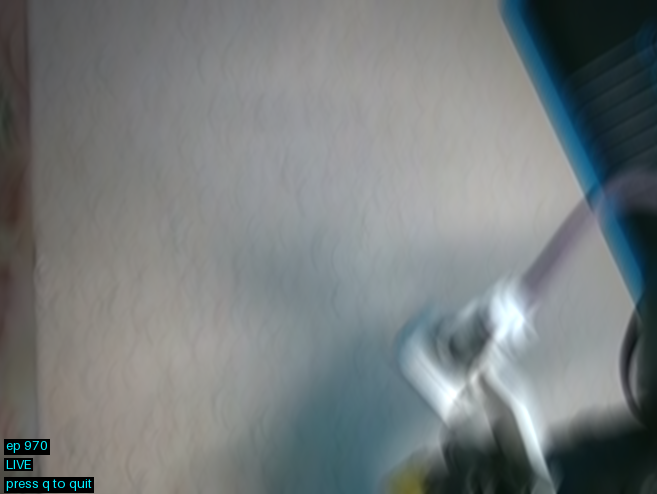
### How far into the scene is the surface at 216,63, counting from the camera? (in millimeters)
489

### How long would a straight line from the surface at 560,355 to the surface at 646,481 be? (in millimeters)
306

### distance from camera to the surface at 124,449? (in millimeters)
345

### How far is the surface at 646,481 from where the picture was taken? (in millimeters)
315

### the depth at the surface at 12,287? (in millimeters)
252

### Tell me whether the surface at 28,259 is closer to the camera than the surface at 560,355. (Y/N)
Y.

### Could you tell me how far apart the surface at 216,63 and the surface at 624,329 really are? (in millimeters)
441

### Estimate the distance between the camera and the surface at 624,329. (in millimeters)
703

